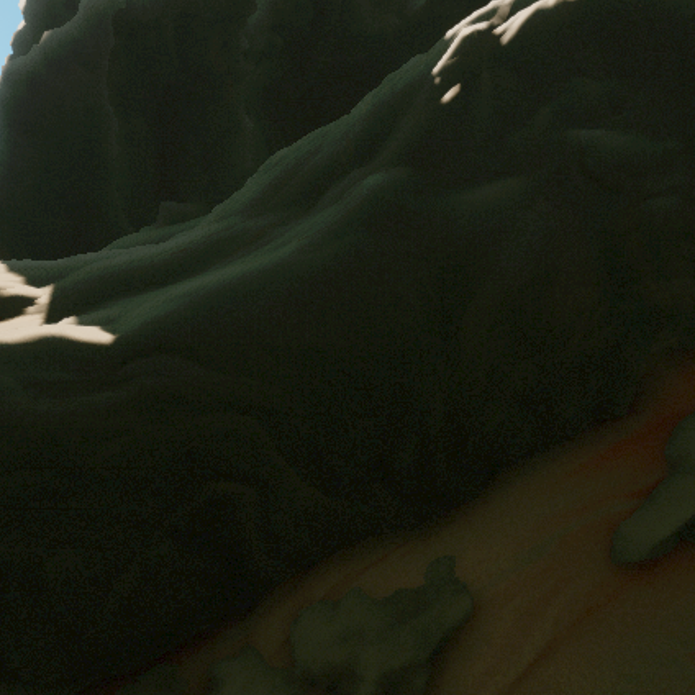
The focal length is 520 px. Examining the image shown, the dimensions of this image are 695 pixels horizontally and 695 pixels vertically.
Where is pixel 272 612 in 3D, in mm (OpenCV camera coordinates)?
(-1470, 5496, 11670)

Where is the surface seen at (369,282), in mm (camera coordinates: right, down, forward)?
(398, -1077, 8519)

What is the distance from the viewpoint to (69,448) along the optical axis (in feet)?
33.6

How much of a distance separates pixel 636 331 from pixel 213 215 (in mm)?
11609

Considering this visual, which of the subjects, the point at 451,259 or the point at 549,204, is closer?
the point at 451,259

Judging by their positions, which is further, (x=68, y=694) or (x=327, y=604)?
(x=68, y=694)

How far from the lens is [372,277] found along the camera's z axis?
28.2 feet

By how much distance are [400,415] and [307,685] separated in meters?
4.94

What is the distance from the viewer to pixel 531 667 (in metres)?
7.50

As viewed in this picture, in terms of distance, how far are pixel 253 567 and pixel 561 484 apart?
6.83 metres

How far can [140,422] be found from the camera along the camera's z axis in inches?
410

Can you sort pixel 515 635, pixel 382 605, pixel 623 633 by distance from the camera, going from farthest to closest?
1. pixel 382 605
2. pixel 515 635
3. pixel 623 633

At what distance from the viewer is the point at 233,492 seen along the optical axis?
38.7 ft

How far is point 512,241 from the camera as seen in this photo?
9.76 m

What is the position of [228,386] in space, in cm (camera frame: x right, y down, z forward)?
(-207, 66, 985)

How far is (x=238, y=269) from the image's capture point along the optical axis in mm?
9687

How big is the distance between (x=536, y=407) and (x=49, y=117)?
1073 inches

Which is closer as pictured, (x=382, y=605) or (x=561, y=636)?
(x=561, y=636)

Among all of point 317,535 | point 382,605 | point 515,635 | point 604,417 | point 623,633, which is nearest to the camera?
point 623,633

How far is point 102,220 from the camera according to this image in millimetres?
28384

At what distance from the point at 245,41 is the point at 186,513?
78.6ft

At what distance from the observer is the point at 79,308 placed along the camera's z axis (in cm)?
1236

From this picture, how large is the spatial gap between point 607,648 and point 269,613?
702cm
